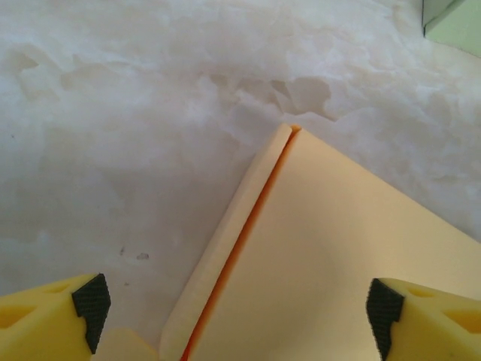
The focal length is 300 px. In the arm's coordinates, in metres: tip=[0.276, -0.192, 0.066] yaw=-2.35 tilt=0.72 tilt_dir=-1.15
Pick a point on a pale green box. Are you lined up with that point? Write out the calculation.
Pale green box: pixel (452, 22)
Where the gripper would land if it went straight down: (203, 274)
Error right in the image ≈ 0.164 m
Error up in the image ≈ 0.166 m
Image right, in the arm's axes = (cos(yaw), sin(yaw)) = (cos(-2.35), sin(-2.35)) = (-0.703, -0.711)
Image up, in the arm's axes = (-sin(yaw), cos(yaw)) = (0.711, -0.703)
Move = error right · image right + error up · image up = 0.164 · (-0.703, -0.711) + 0.166 · (0.711, -0.703) = (0.003, -0.233) m
Target = tip + move = (0.276, -0.192) + (0.003, -0.233) = (0.279, -0.425) m
Distance to move = √(0.003² + (-0.233)²) = 0.233 m
Lined up (within 0.02 m)? 0.233 ≥ 0.02, so no
